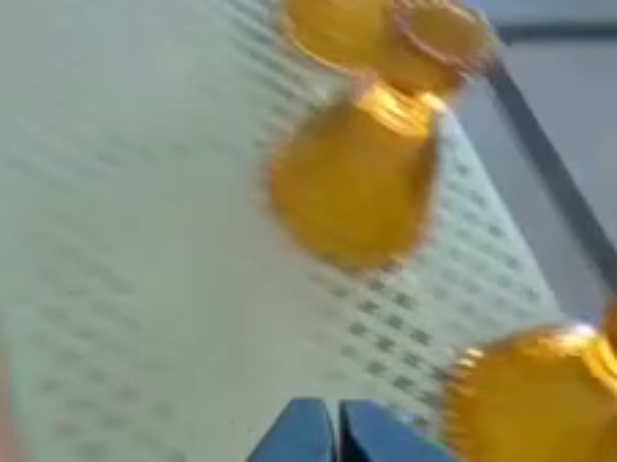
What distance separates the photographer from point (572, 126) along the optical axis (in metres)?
2.08

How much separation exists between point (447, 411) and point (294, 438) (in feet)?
0.76

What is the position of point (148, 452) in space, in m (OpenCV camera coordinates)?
(-0.050, 0.069, 0.270)

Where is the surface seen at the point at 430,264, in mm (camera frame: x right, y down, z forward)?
(48, 14, 355)

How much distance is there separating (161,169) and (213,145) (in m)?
0.03

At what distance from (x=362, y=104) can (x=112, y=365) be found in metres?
0.13

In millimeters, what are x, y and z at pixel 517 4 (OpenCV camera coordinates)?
(519, -563, 2285)

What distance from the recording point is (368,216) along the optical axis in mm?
328

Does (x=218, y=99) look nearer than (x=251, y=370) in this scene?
No

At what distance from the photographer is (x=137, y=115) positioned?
1.149ft

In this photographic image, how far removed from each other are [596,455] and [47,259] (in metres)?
0.19

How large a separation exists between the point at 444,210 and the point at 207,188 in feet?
0.33

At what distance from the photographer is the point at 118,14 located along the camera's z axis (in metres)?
0.38

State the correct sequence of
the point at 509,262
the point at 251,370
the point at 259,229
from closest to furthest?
the point at 251,370, the point at 259,229, the point at 509,262

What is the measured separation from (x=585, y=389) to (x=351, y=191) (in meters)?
0.11

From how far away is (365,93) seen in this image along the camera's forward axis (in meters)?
0.32

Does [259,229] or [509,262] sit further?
[509,262]

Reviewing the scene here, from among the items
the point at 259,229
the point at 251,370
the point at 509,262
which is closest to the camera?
the point at 251,370

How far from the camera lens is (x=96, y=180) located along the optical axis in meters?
0.33

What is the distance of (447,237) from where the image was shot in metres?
0.37

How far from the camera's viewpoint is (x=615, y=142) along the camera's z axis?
6.873 ft

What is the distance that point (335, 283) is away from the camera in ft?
1.09

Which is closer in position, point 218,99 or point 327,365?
point 327,365
